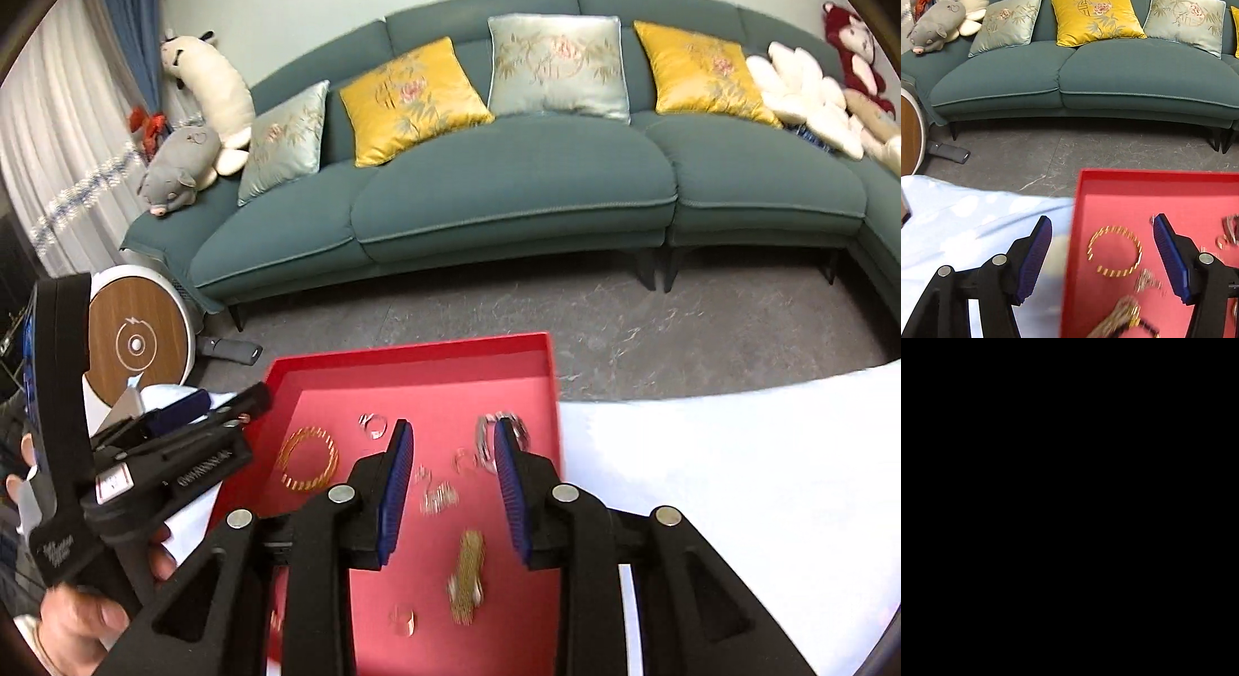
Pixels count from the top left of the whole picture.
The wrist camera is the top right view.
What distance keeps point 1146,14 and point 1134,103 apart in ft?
2.06

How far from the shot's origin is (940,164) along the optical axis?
0.97m

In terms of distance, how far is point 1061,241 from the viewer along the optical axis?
0.721 feet

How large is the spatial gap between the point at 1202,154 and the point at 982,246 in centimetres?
89.9

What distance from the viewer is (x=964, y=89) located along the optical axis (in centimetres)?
73.9

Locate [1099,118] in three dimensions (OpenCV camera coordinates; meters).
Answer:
(0.148, -0.262, 1.026)

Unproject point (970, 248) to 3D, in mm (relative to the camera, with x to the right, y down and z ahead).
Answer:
(-130, 98, 221)

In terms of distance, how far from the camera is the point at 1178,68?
56.1 centimetres

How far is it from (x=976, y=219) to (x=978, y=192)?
0.05 meters

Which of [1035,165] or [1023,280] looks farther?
[1035,165]

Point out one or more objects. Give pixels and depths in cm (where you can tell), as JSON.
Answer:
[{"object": "silver chain bracelet", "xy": [1237, 227]}, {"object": "teal sofa", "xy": [1102, 86], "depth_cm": 61.1}, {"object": "red tray", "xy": [1168, 178], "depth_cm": 21.0}, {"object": "gold bangle", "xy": [1114, 253]}]

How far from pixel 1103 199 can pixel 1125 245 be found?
0.210ft

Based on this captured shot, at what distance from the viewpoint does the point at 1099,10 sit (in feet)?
2.42

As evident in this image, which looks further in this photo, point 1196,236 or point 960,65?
point 960,65

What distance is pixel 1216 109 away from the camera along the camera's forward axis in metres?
0.54

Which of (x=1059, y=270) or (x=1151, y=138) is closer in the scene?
(x=1059, y=270)

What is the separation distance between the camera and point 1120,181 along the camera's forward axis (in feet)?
0.74

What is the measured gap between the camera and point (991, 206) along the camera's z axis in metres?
0.26
